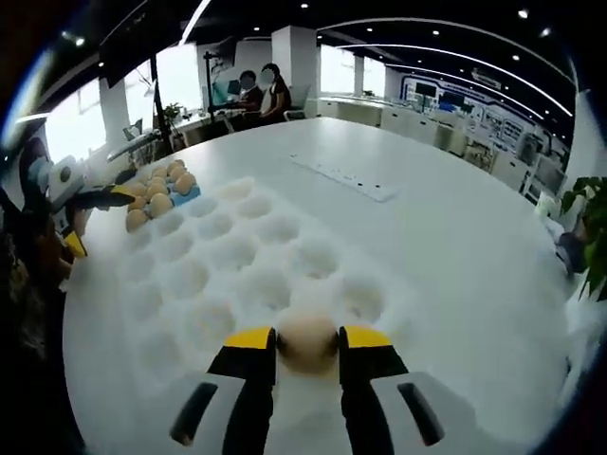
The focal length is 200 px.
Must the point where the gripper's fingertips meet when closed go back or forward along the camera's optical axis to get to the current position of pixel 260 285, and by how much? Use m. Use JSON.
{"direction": "forward", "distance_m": 0.027}

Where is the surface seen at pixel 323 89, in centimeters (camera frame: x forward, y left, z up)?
(453.5, -47.1, 410.5)

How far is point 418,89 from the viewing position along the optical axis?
369.8 centimetres

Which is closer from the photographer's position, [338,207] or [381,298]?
[381,298]

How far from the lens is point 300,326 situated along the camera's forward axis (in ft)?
0.357

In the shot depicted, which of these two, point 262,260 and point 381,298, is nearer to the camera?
point 381,298

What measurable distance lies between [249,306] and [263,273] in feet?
0.108

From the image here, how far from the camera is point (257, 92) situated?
6.863 ft

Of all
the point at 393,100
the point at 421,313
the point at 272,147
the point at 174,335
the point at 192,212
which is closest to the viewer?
the point at 174,335

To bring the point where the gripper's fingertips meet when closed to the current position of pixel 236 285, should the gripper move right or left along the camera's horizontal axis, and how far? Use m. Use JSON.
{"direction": "left", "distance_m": 0.069}

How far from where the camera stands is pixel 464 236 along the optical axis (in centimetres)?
24.0

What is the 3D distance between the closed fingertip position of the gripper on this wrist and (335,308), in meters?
0.014

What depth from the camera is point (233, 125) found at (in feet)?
6.569

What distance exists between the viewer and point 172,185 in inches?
11.60

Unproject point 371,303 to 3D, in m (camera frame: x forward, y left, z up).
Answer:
(0.141, -0.049, -0.052)

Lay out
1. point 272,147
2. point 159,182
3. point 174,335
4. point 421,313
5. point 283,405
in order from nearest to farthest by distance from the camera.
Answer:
point 283,405 < point 174,335 < point 421,313 < point 159,182 < point 272,147

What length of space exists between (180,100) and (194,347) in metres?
4.767

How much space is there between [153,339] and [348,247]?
0.195 meters

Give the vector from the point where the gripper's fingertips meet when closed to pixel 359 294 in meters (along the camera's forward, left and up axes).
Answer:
(0.020, -0.030, 0.009)

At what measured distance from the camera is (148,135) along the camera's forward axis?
1.848 feet

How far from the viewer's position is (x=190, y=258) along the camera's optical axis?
175 millimetres

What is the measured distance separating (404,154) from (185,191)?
1.900 ft

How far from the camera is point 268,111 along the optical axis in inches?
79.02

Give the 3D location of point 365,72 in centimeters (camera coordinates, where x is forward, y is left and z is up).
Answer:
(482.1, -195.1, 543.7)

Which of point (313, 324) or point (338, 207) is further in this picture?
point (338, 207)

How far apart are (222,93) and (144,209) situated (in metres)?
1.829

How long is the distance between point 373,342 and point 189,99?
4.866 m
